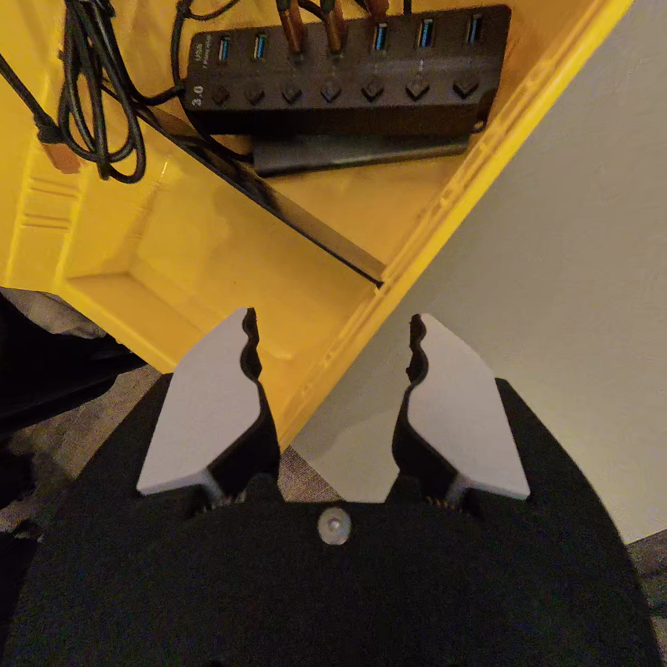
The grey hub at pixel 357,151: less than 390 millimetres from camera? Yes or no?
Yes.
The yellow bin at pixel 444,231 is how far from the camera? Give it in mm. Number only.
97
How far does the white table at pixel 541,252 lie from the point of view of this shot? Give it in mm. Number only.
179
distance camera the black USB hub at pixel 343,75
Give it in mm. Number only.
146
How far is the long dark bar at pixel 288,216 from where the picture was taken? Give it in mm. Number only.
146
Between the white table at pixel 541,252 and the loose orange-brown plug at pixel 63,158, how far is it? Give it in mm. Number only.
282
Pixel 383,54 closer than pixel 149,540? Yes or no?
No.
